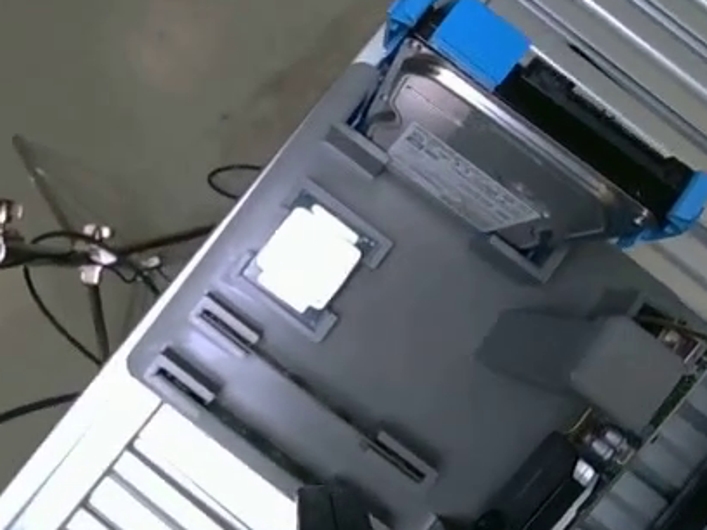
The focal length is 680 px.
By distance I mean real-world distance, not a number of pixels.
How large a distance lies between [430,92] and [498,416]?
19.5cm

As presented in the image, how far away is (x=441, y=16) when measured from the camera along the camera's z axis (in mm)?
216

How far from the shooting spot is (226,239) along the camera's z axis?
35.2 centimetres

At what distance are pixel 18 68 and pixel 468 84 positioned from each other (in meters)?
1.19

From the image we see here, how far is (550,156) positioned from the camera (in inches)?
8.75

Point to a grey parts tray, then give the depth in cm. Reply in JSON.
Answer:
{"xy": [484, 349], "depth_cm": 35.8}

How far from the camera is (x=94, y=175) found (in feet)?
3.85

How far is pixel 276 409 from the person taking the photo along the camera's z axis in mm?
352

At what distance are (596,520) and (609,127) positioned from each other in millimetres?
243

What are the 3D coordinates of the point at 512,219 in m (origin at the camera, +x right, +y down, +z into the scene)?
(0.066, -0.019, 0.295)

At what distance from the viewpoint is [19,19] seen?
1.18m

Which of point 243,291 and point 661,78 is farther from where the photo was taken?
point 661,78

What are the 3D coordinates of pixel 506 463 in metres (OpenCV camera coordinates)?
(0.077, 0.102, 0.362)

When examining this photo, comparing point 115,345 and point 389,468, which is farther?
point 115,345

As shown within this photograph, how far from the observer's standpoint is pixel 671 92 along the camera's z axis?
391 mm

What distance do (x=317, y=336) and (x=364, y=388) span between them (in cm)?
3.8

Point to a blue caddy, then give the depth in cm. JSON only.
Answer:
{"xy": [480, 40], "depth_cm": 21.2}

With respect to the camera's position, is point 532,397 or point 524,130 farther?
point 532,397

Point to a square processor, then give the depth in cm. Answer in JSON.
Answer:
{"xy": [307, 255], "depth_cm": 34.3}

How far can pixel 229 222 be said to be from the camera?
1.164ft
